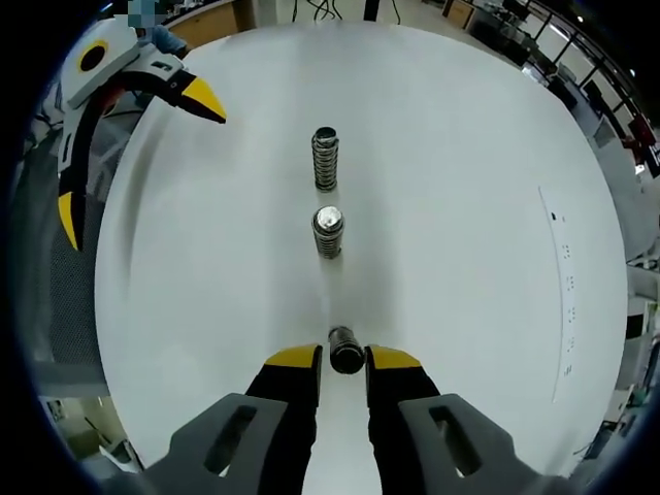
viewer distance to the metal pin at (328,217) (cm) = 10
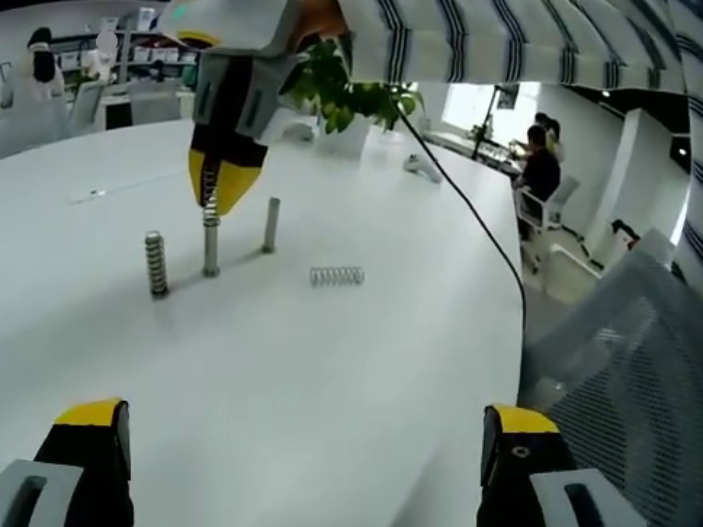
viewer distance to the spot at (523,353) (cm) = 29
